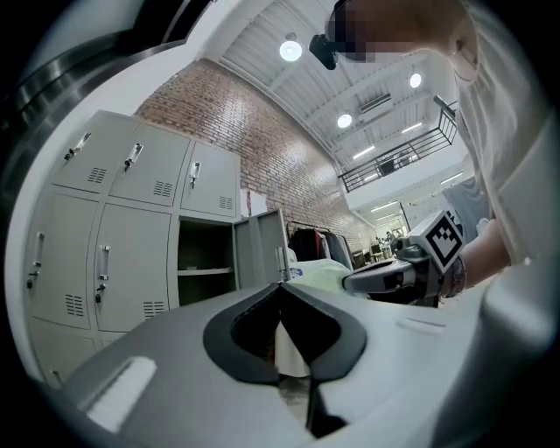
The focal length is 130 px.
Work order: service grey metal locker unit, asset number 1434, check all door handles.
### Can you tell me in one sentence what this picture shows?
A wide-angle view from a gripper shows grey metal lockers with one door open, a brick wall, and a person in a white top on the right in a high-ceilinged room.

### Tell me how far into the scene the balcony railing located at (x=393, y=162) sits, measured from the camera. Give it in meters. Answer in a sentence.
It's about 3.528 m away.

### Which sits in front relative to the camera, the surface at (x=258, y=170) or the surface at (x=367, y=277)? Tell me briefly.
Closer: the surface at (x=367, y=277)

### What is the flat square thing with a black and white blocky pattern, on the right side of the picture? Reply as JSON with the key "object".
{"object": "fiducial marker"}

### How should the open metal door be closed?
Push it gently, keeping fingers clear.

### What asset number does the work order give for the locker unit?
The asset number given is 1434.

